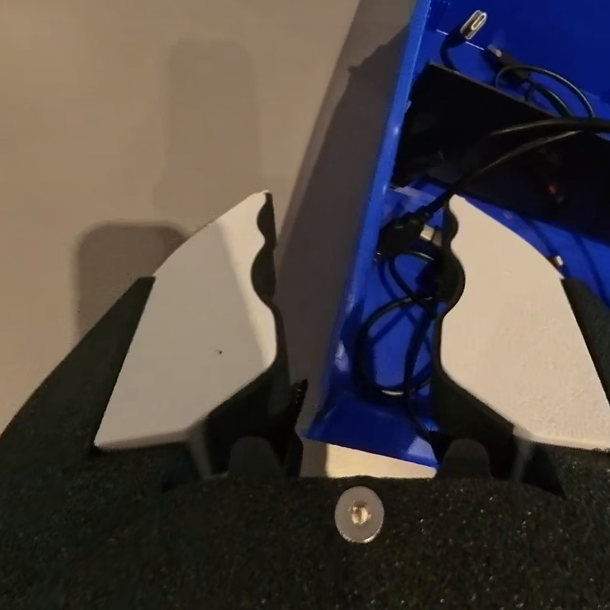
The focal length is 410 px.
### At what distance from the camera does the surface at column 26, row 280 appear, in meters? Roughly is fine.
0.20

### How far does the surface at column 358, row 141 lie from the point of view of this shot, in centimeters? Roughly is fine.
24

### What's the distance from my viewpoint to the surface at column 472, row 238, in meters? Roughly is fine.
0.10

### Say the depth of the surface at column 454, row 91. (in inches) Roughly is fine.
6

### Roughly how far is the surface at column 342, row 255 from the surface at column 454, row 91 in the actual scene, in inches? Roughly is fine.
4

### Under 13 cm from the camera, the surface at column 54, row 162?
No

